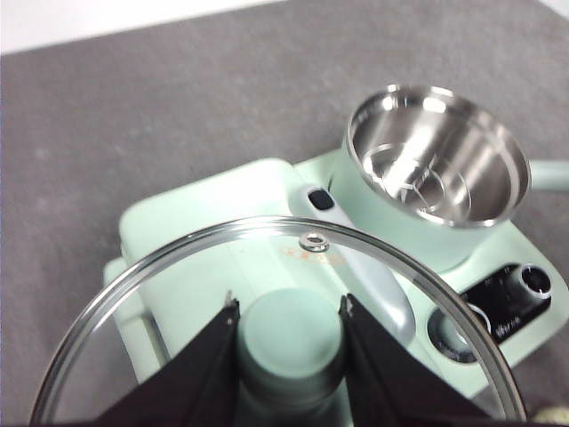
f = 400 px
Is the point at 332,154 more remote from the camera than the point at 395,75? Answer yes or no. no
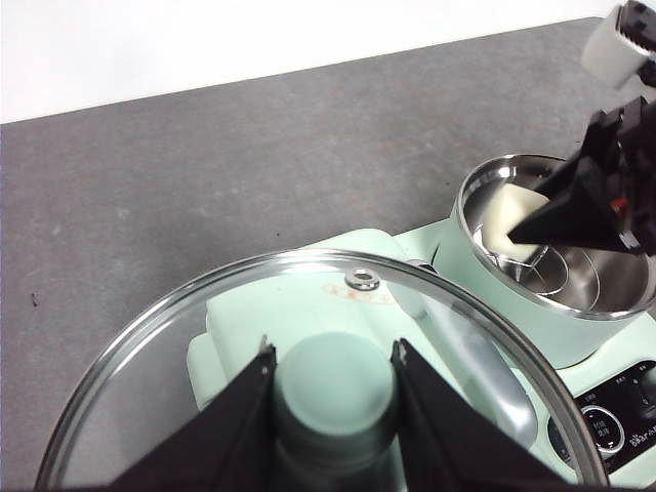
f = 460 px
Is the point at 188,214 more remote from the camera than the point at 211,316? Answer yes or no. yes
